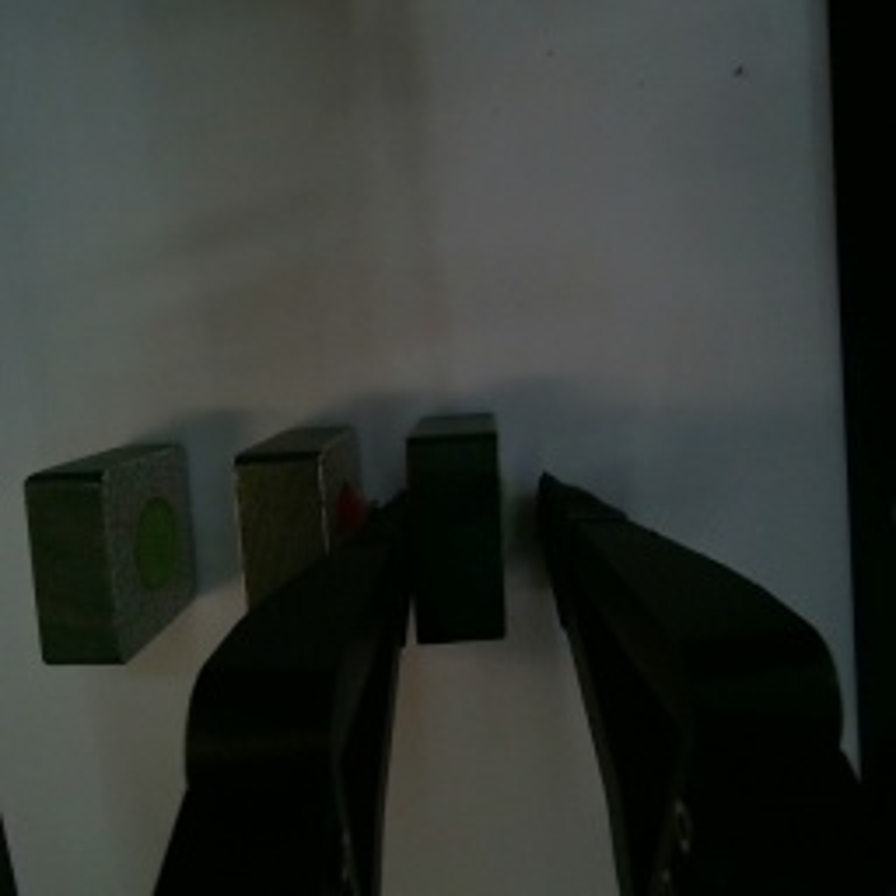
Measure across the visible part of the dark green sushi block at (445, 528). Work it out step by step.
Physical span ≈ 1.9 cm
Opposite edges: (413, 530), (497, 526)
Apparent span = √((497 - 413)² + (530 - 526)²) = 84 px
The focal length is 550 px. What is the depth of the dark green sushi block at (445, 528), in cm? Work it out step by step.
Depth = focal length × physical span / apparent span = 550 × 1.9 / 84 = 12.4 cm
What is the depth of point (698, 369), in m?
0.15
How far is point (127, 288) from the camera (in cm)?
16.1
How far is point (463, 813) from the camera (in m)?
0.17
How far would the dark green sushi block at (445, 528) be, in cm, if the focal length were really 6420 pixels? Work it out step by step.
Depth = focal length × physical span / apparent span = 6420 × 1.9 / 84 = 145.2 cm
